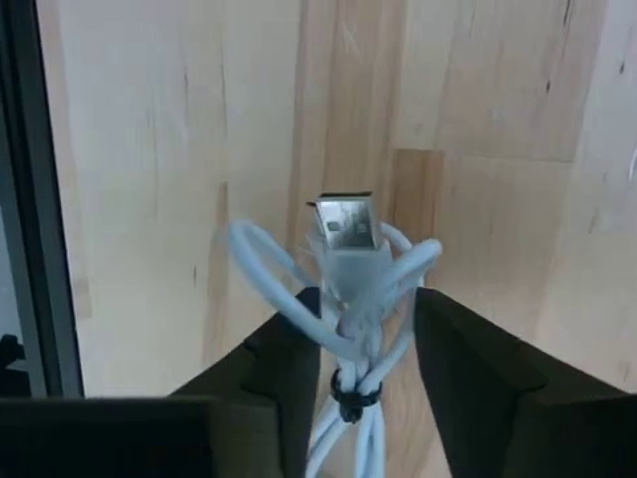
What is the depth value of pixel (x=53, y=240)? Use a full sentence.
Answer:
Pixel (x=53, y=240) appears at a camera distance of 14.2 cm.
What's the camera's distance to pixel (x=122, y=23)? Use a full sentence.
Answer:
The depth of pixel (x=122, y=23) is 11.8 cm.
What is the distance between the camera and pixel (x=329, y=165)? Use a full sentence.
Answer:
The camera is separated from pixel (x=329, y=165) by 11.8 cm.
